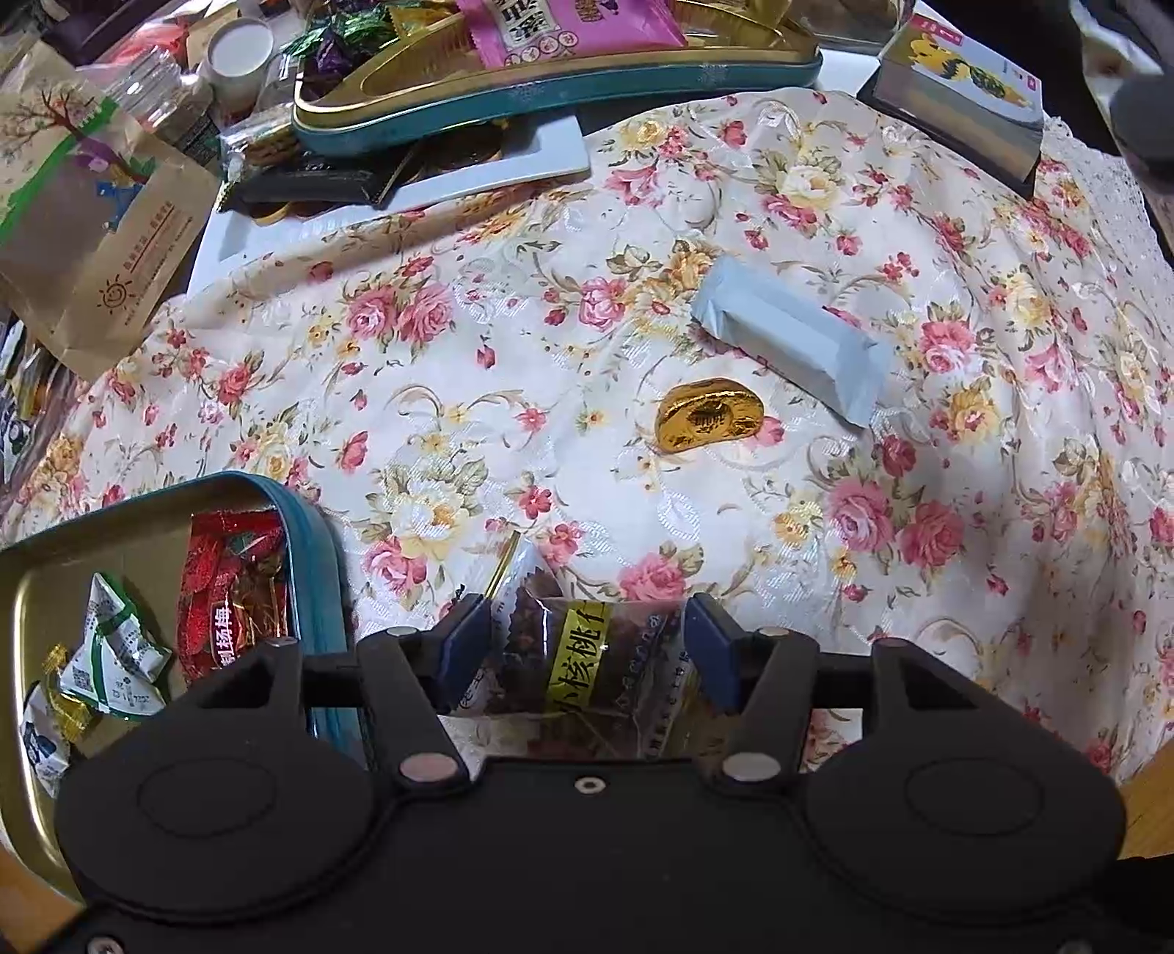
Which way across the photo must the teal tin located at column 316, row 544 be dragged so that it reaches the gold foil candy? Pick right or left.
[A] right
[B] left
A

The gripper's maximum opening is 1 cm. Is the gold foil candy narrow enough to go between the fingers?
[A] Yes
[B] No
B

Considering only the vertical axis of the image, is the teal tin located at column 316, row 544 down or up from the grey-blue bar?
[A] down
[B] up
A

